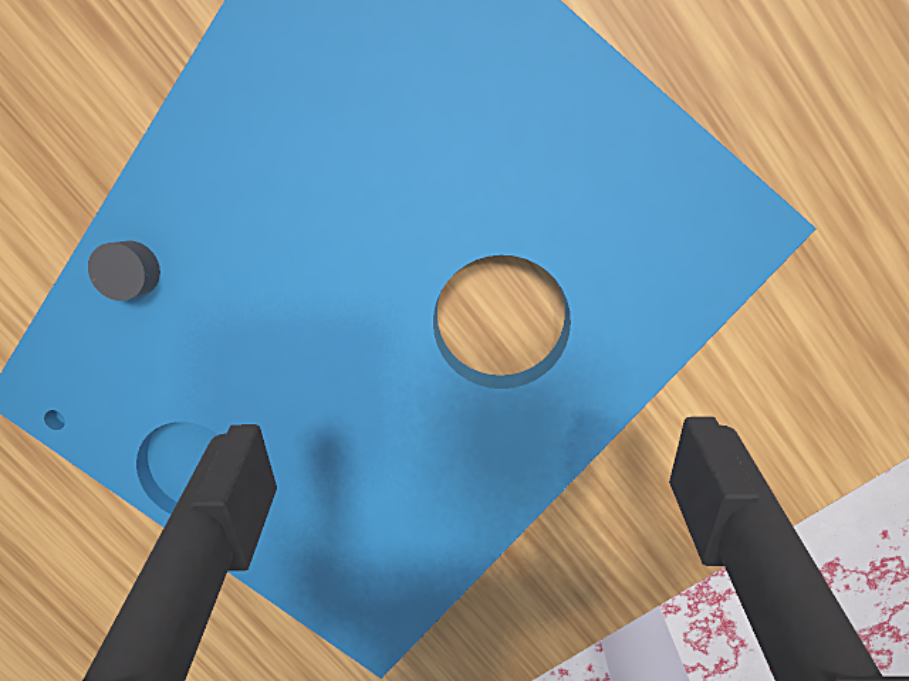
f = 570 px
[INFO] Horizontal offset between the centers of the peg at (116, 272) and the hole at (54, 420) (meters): 0.063
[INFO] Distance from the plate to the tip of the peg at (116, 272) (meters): 0.009
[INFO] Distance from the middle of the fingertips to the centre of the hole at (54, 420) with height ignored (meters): 0.146
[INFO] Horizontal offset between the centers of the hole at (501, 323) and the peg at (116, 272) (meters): 0.118
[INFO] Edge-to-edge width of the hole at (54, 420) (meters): 0.007
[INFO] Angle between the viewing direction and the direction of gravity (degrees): 15
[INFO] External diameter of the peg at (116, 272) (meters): 0.018
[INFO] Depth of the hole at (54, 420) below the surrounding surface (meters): 0.006
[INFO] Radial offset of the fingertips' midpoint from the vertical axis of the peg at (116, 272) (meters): 0.114
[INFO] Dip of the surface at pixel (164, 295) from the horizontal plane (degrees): 0
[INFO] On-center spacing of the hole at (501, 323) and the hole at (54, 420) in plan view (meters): 0.156
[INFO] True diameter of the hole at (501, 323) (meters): 0.043
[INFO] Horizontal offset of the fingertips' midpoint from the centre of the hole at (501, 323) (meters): 0.018
